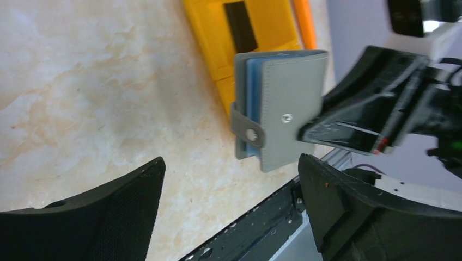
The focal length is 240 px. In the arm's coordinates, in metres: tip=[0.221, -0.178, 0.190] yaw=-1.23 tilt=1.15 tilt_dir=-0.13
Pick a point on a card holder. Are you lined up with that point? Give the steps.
Card holder: at (289, 109)
Spot straight below the gripper: (125, 155)
Error right in the image ≈ 0.068 m
Error up in the image ≈ 0.042 m
Image right, in the arm's axes = (cos(yaw), sin(yaw)) = (cos(-1.23), sin(-1.23)) = (0.334, -0.942)
Image up, in the arm's axes = (-sin(yaw), cos(yaw)) = (0.942, 0.334)
Move = error right × image right + error up × image up = 0.068 × (0.334, -0.942) + 0.042 × (0.942, 0.334) = (0.062, -0.050) m
Goal = tip + move = (0.221, -0.178) + (0.062, -0.050) = (0.283, -0.228) m
Distance to move = √(0.062² + (-0.050)²) = 0.080 m
Lined up (within 0.02 m)? 0.080 ≥ 0.02, so no
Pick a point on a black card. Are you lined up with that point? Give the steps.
Black card: at (239, 24)
Spot straight below the gripper: (125, 155)
Error right in the image ≈ 0.180 m
Error up in the image ≈ 0.228 m
Image right, in the arm's axes = (cos(yaw), sin(yaw)) = (cos(-1.23), sin(-1.23)) = (0.334, -0.942)
Image up, in the arm's axes = (-sin(yaw), cos(yaw)) = (0.942, 0.334)
Move = error right × image right + error up × image up = 0.180 × (0.334, -0.942) + 0.228 × (0.942, 0.334) = (0.275, -0.093) m
Goal = tip + move = (0.221, -0.178) + (0.275, -0.093) = (0.496, -0.271) m
Distance to move = √(0.275² + (-0.093)²) = 0.290 m
Lined up (within 0.02 m)? 0.290 ≥ 0.02, so no
